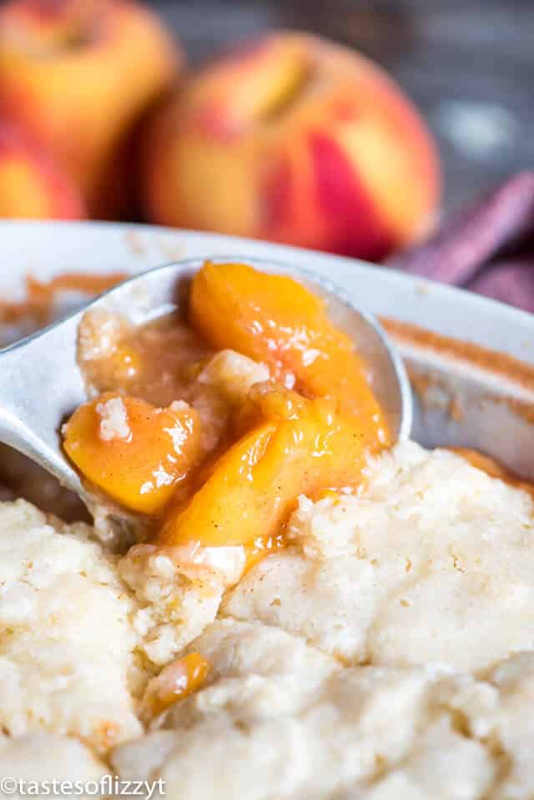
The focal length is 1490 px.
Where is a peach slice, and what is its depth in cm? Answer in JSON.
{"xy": [271, 471], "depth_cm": 25.3}
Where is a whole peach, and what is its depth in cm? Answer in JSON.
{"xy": [294, 150], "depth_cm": 36.6}
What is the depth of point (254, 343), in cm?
27.2
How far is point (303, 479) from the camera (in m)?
0.259
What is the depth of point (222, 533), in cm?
25.3
